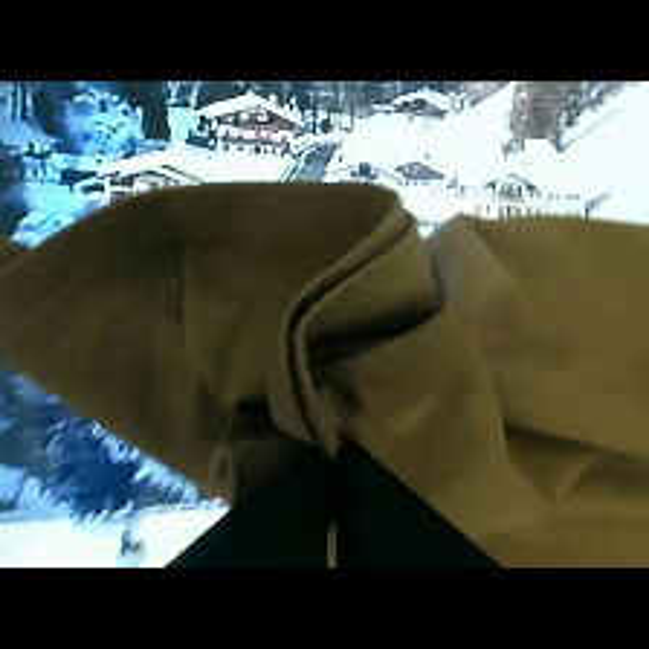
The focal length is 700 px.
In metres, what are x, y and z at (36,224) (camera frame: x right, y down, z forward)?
(-0.090, -0.038, 0.236)

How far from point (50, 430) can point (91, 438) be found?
0.01 m

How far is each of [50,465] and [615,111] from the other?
10.55 inches

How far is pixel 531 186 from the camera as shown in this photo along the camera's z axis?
0.29 metres

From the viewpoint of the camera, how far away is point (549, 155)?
0.954 ft

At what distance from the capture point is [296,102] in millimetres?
256

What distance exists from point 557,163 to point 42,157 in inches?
8.03

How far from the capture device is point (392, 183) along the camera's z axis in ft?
0.89

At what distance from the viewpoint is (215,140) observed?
0.25 meters

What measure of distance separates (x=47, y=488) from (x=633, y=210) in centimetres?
26.7

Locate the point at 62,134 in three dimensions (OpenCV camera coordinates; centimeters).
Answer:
(-8.1, -6.8, 23.5)

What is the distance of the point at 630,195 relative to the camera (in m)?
0.31

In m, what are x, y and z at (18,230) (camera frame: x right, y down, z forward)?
(-0.096, -0.036, 0.235)

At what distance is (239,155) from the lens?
252 millimetres

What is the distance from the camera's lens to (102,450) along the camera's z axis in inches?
9.79

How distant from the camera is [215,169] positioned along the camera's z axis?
0.820 feet

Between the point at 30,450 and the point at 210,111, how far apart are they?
0.14 meters

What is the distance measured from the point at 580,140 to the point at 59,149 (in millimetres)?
209
